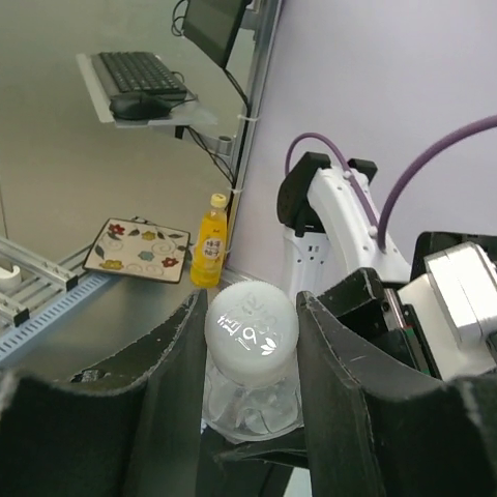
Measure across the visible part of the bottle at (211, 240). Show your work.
Real span: about 5.8 cm
Edges: (197, 238), (225, 243)
Span in the image = sqrt((225 - 197)^2 + (243 - 238)^2) = 28 px
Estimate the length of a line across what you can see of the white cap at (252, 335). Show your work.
Real span: about 3.5 cm
Edges: (252, 282), (252, 386)
Span in the image = 386 - 282 = 104 px
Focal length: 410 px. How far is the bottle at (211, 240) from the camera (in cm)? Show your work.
Distance = focal length * real span / span in the image = 410 * 5.8 / 28 = 84.9 cm
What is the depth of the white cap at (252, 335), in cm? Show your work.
Distance = focal length * real span / span in the image = 410 * 3.5 / 104 = 13.8 cm
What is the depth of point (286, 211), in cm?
54.5
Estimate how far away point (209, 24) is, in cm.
65.2
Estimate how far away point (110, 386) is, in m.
0.064
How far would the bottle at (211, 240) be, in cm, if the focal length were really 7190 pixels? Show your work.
Distance = focal length * real span / span in the image = 7190 * 5.8 / 28 = 1489.4 cm
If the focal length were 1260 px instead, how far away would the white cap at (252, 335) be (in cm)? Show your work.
Distance = focal length * real span / span in the image = 1260 * 3.5 / 104 = 42.4 cm
